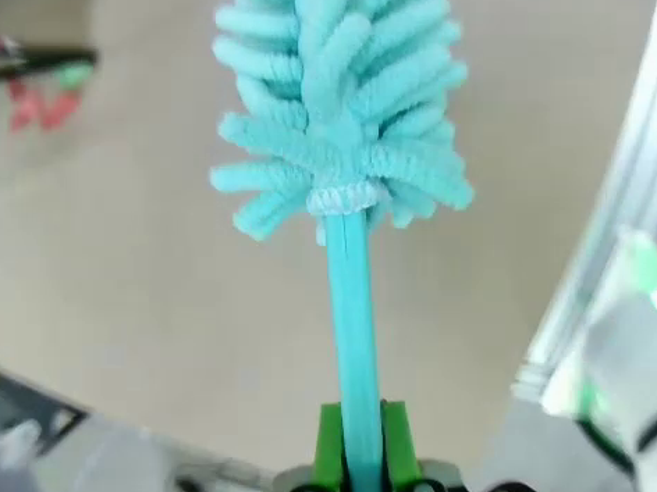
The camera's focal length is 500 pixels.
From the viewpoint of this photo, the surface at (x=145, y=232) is 41.6 cm away.
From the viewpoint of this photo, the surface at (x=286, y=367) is 44.5 cm away.
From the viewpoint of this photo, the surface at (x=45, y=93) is 38.2 cm away.
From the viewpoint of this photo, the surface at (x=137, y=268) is 43.3 cm away.
